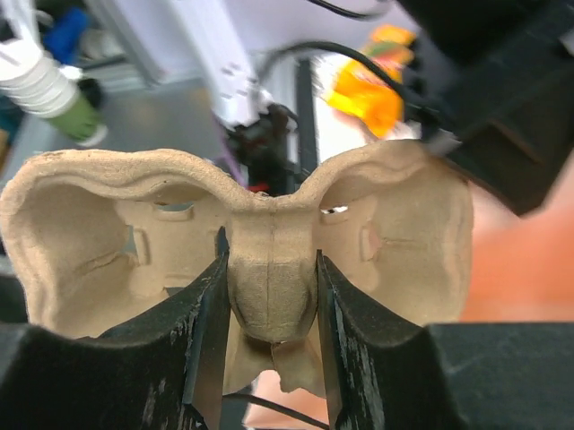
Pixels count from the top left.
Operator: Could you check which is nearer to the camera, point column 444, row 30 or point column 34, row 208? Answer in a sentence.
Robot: That would be point column 444, row 30.
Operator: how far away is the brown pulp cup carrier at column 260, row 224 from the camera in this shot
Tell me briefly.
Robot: 0.123 m.
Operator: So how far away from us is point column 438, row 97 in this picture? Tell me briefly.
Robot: Close to 0.112 m.
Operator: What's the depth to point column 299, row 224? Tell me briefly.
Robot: Around 0.123 m.
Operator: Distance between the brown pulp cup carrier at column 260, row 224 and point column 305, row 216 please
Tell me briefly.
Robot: Looks like 0.016 m.
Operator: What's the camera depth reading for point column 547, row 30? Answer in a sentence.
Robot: That's 0.098 m.
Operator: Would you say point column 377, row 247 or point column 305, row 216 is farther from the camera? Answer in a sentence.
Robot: Point column 377, row 247 is more distant.
